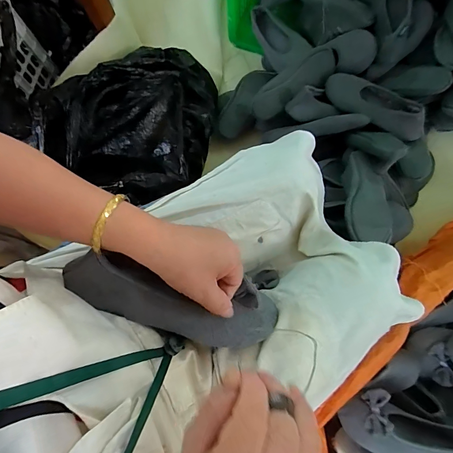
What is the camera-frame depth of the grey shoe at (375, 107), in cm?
75.7
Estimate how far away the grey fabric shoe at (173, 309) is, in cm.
35.3
